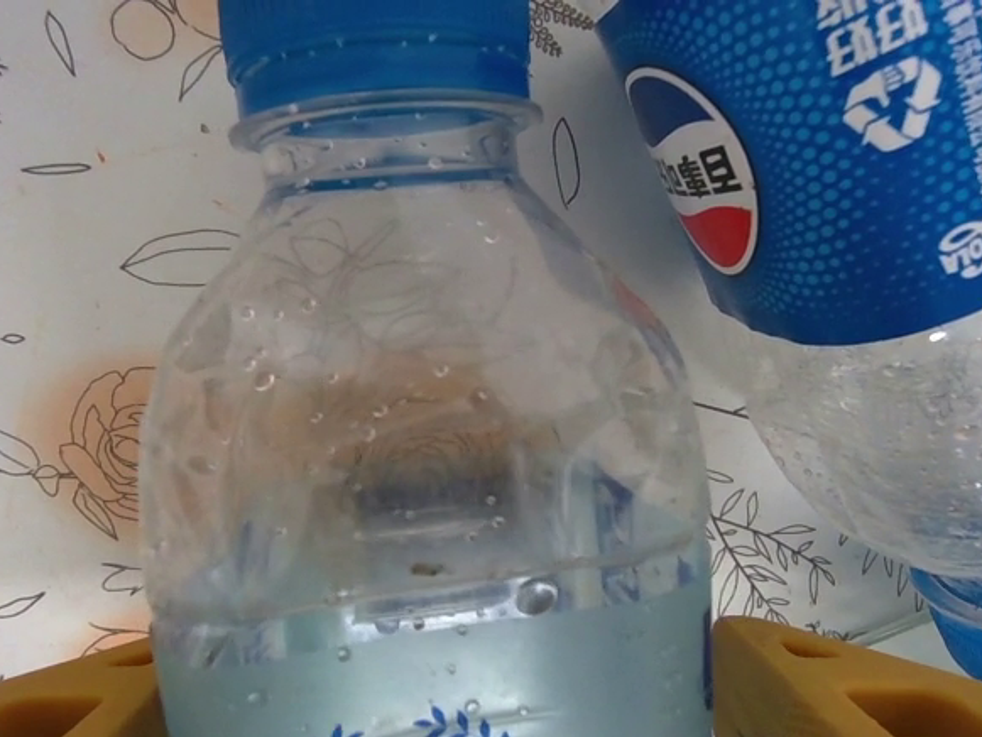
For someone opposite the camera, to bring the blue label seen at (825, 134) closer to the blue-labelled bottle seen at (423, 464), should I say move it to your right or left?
right

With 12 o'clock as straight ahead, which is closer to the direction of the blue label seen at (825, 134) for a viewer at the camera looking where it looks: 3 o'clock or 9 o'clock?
3 o'clock

